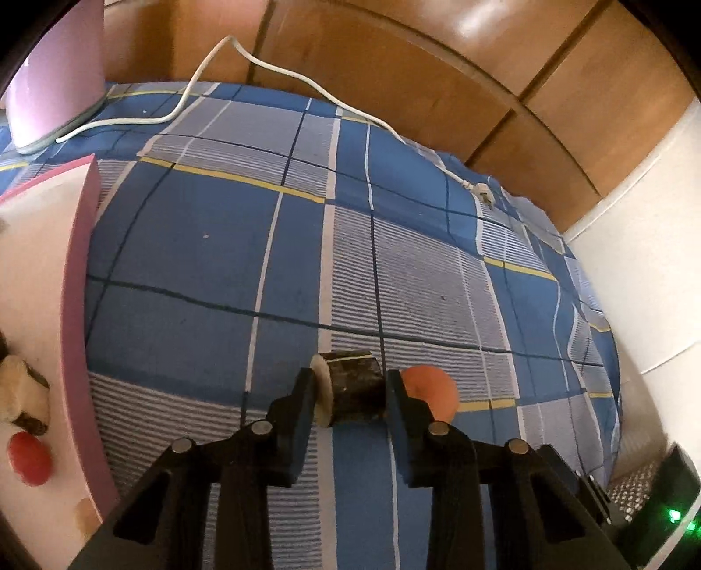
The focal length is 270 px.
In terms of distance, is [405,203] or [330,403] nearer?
[330,403]

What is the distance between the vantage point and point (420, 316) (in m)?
0.192

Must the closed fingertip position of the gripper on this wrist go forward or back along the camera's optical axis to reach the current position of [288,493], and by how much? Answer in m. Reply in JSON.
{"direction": "back", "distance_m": 0.027}

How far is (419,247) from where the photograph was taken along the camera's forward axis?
0.229m

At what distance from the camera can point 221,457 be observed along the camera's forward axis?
0.209 feet

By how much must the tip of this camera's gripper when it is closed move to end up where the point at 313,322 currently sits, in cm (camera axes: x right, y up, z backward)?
(-2.0, 2.5, -2.5)

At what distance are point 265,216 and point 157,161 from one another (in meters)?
0.114

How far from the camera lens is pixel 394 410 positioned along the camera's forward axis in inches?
3.55

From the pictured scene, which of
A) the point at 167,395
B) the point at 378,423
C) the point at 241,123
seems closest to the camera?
the point at 167,395

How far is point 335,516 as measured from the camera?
104 mm

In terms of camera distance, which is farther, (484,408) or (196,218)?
(484,408)

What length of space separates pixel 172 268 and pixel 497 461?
0.578 ft

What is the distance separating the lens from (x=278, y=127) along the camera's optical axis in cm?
23.6

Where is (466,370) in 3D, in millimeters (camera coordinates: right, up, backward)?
(90, -49, -186)

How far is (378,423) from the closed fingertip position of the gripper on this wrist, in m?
0.037

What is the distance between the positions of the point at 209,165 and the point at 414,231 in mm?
189

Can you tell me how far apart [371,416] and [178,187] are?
0.197m

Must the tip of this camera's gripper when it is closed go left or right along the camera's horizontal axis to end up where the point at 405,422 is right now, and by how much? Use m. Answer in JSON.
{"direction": "right", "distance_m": 0.018}

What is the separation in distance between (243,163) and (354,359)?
0.185 meters

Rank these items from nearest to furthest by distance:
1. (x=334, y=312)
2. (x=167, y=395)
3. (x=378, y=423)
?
(x=167, y=395) → (x=378, y=423) → (x=334, y=312)

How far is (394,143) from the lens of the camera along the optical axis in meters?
0.272

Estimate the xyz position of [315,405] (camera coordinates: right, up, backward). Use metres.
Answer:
(-0.015, -0.047, -0.120)

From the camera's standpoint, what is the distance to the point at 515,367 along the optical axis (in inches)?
8.36

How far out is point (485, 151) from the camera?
0.379 m

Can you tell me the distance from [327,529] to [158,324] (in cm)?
13.6

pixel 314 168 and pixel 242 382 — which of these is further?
pixel 314 168

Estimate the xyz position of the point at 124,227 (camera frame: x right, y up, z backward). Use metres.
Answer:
(-0.146, 0.051, -0.125)
